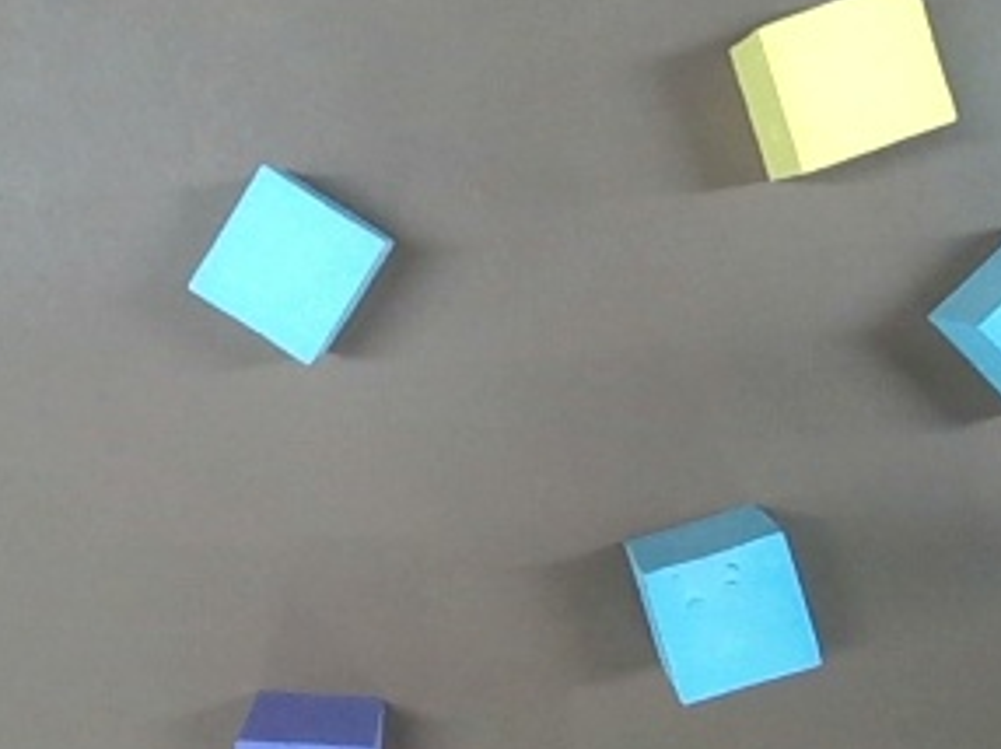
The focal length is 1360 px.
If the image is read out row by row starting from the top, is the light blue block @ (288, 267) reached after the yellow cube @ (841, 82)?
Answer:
yes
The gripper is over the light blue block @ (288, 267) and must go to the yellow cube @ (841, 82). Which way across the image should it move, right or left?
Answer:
right
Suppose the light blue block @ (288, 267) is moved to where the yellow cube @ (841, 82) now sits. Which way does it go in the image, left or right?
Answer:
right
